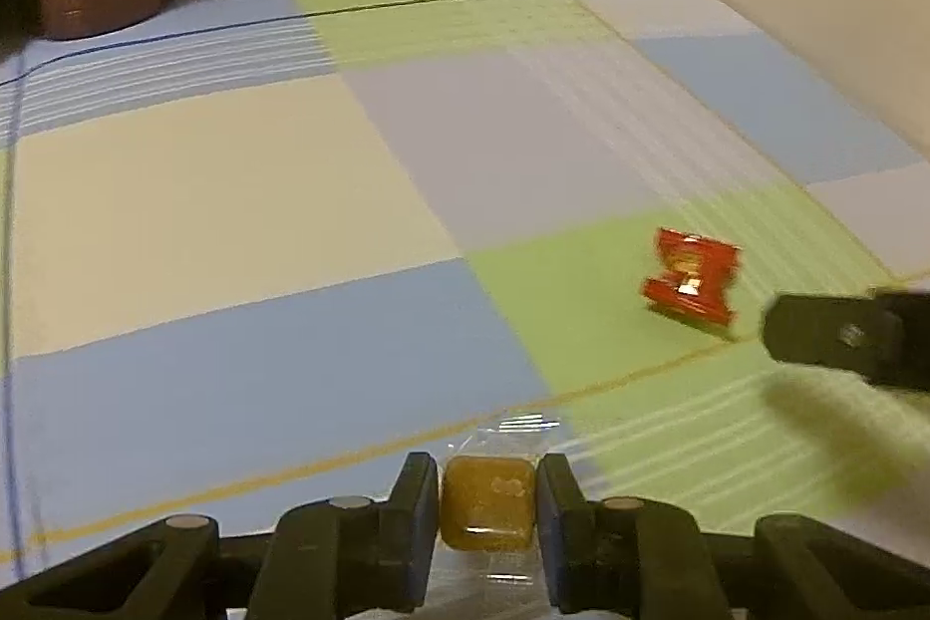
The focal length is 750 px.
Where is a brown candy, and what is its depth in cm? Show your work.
Pixel: (489, 496)
Edge pixels: (486, 550), (488, 456)
Apparent size = sqrt((488 - 486)^2 + (550 - 456)^2) = 94 px
Real size ≈ 1.8 cm
Distance = focal length * real size / apparent size = 750 * 1.8 / 94 = 14.4 cm
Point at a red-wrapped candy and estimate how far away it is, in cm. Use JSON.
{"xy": [700, 267], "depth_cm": 26.6}
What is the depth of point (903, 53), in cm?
38.1
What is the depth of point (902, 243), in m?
0.319
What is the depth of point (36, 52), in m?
0.362
